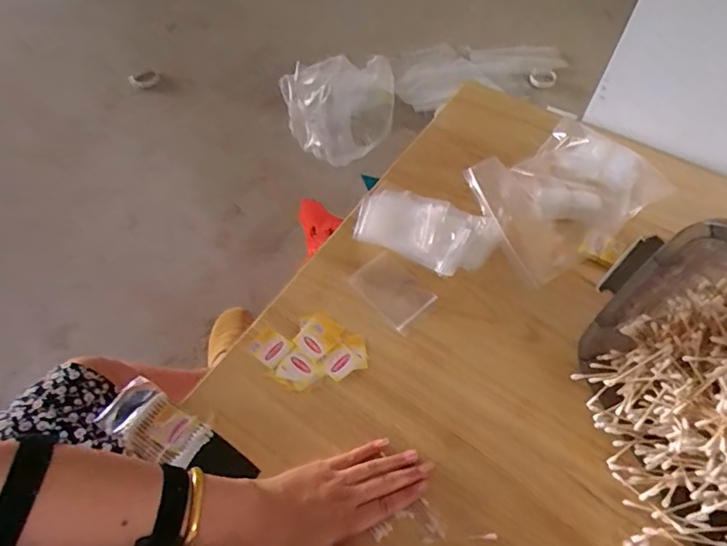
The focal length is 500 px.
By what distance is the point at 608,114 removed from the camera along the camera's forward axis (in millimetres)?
750

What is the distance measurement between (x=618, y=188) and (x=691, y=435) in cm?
32.8

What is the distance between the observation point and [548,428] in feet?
1.757

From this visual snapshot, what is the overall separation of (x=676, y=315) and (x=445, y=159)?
0.365 meters

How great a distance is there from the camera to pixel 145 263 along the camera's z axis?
1337 mm

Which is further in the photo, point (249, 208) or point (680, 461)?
point (249, 208)

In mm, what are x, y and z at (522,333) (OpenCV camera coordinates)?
(186, 71, 587)

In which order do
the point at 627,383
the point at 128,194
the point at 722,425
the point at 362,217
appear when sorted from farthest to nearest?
the point at 128,194 > the point at 362,217 > the point at 627,383 > the point at 722,425

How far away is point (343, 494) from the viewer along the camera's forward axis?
46.2cm

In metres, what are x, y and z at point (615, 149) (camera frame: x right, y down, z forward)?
(0.342, -0.168, 0.680)

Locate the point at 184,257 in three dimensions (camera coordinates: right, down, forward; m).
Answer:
(-0.480, -0.042, 1.347)

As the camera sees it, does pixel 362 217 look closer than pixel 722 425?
No

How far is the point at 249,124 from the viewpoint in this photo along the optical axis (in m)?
1.387

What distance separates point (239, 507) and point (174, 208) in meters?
1.060

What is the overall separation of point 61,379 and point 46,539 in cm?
28.1

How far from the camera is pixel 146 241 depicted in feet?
4.365

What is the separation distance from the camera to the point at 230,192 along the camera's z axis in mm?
1348

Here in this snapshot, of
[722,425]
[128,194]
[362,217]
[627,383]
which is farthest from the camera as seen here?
[128,194]

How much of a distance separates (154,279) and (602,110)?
1.115 metres

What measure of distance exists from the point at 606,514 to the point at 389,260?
35.6 centimetres

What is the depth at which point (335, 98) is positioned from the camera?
4.413 feet

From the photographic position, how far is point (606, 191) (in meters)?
0.667

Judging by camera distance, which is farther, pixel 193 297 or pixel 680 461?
pixel 193 297
